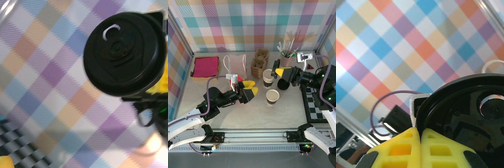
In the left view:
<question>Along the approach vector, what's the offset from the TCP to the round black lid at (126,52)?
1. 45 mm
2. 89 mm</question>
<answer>2.</answer>
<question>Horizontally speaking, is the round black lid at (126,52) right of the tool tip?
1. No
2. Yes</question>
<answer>2.</answer>
